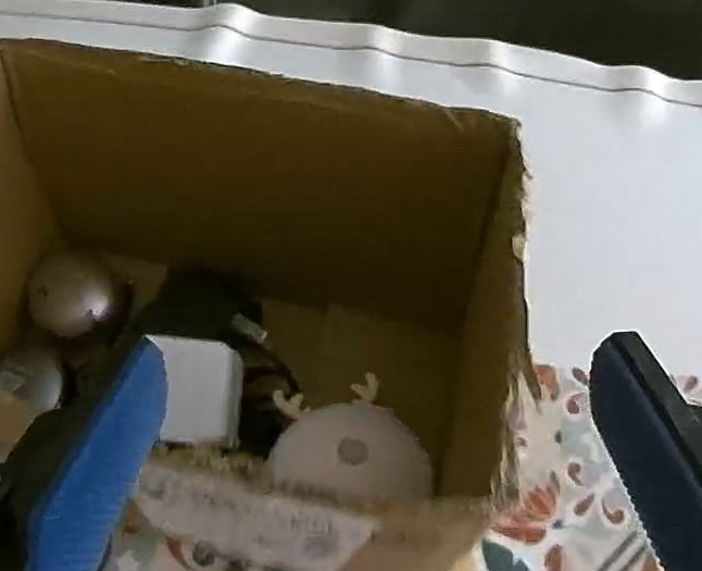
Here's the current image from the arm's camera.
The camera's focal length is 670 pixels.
In this image, the depth of the white power adapter near x=202, y=387 is roughly 27.0 cm.
The white power adapter near x=202, y=387 and the open cardboard box near x=260, y=135 sit about 10.6 cm from each other.
Between the spot at pixel x=501, y=45 and the open cardboard box near x=260, y=135, the one that lies farther from the camera is the spot at pixel x=501, y=45.
The Euclidean distance from the spot at pixel x=567, y=355 to the spot at pixel x=641, y=232 measures 11.6 cm.
The camera is separated from the spot at pixel x=276, y=264 by 33.6 cm.
The straight-line distance between the spot at pixel x=501, y=45 and the spot at pixel x=429, y=315 is 29.3 cm.
In this image, the depth of the spot at pixel x=641, y=232 is roughly 41.4 cm.
